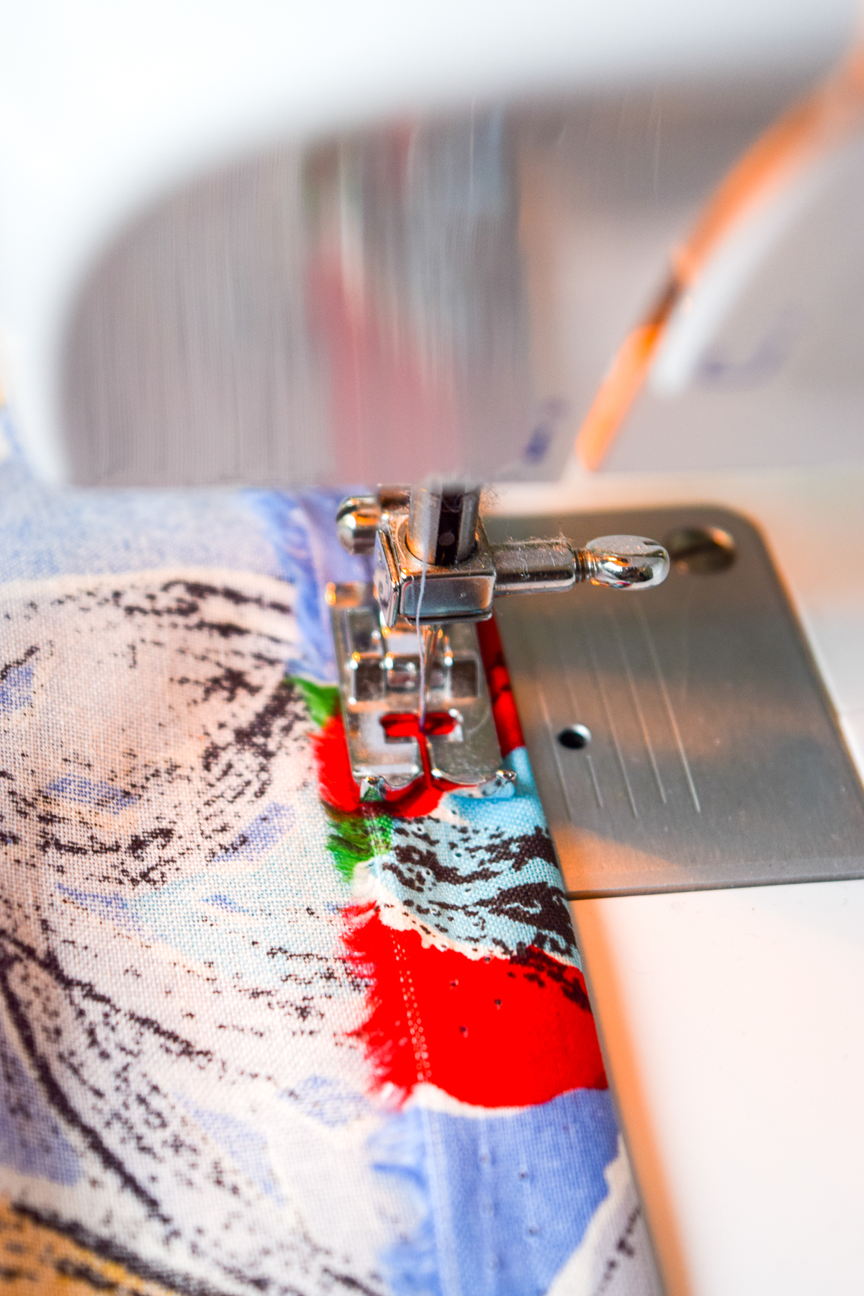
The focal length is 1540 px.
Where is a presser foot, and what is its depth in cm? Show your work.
Pixel: (399, 700)
Edge pixels: (335, 586), (477, 796)
Apparent size = √((477 - 335)² + (796 - 586)²) = 254 px
Real size ≈ 2.8 cm
Depth = focal length × real size / apparent size = 1540 × 2.8 / 254 = 17.0 cm
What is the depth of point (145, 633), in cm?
17.0
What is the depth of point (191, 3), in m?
0.114
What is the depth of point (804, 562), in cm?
19.8
